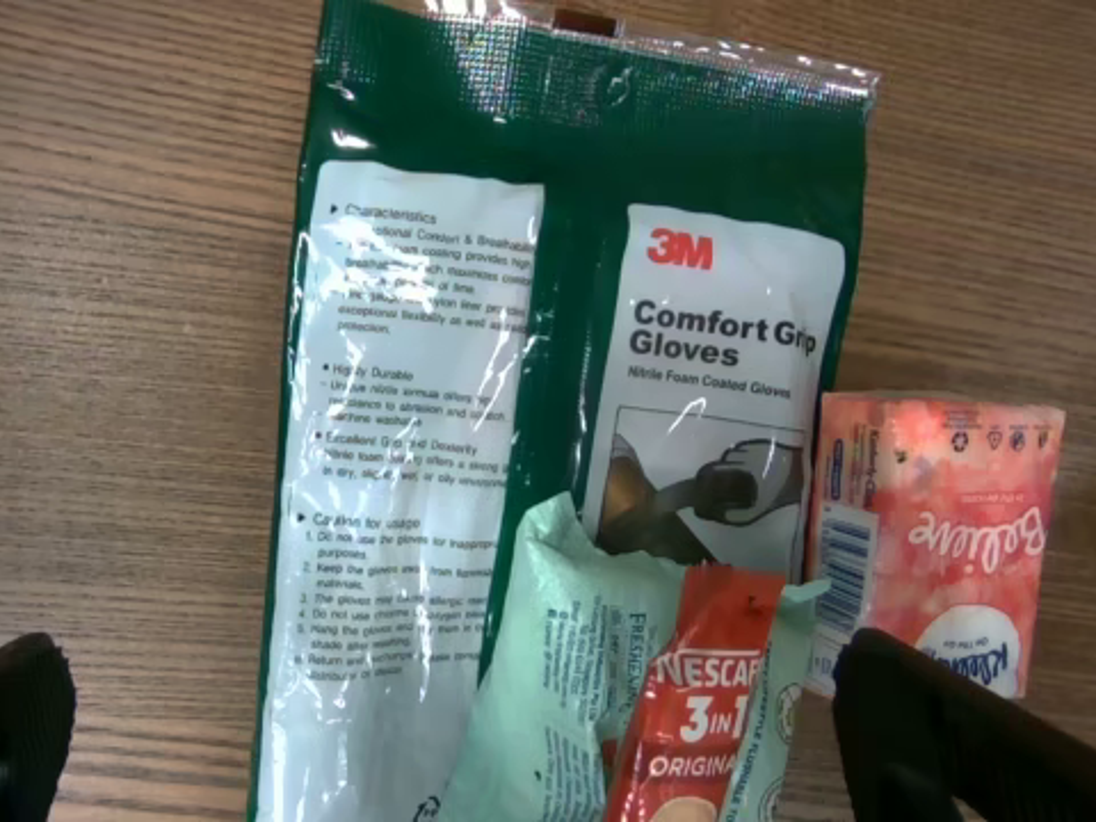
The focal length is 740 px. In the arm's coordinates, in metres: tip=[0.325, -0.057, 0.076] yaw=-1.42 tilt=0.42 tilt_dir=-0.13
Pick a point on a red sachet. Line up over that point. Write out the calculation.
Red sachet: at (688, 727)
Where the gripper would land: (414, 546)
Gap right in the image ≈ 0.046 m
Gap up in the image ≈ -0.024 m
Image right, in the arm's axes = (cos(yaw), sin(yaw)) = (cos(-1.42), sin(-1.42)) = (0.150, -0.989)
Image up, in the arm's axes = (-sin(yaw), cos(yaw)) = (0.989, 0.150)
Move = gap right * image right + gap up * image up = 0.046 * (0.150, -0.989) + (-0.024) * (0.989, 0.150) = (-0.017, -0.049) m
Target = tip + move = (0.325, -0.057) + (-0.017, -0.049) = (0.308, -0.106) m
Length of the move = sqrt((-0.017)^2 + (-0.049)^2) = 0.052 m
Already lined up (within 0.02 m)? 0.052 >= 0.02, so no
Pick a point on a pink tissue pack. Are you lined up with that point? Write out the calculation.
Pink tissue pack: at (937, 466)
Where the gripper would land: (414, 546)
Gap right in the image ≈ 0.116 m
Gap up in the image ≈ 0.019 m
Image right, in the arm's axes = (cos(yaw), sin(yaw)) = (cos(-1.42), sin(-1.42)) = (0.150, -0.989)
Image up, in the arm's axes = (-sin(yaw), cos(yaw)) = (0.989, 0.150)
Move = gap right * image right + gap up * image up = 0.116 * (0.150, -0.989) + 0.019 * (0.989, 0.150) = (0.036, -0.112) m
Target = tip + move = (0.325, -0.057) + (0.036, -0.112) = (0.361, -0.169) m
Length of the move = sqrt(0.036^2 + (-0.112)^2) = 0.118 m
Lined up (within 0.02 m)? 0.118 >= 0.02, so no
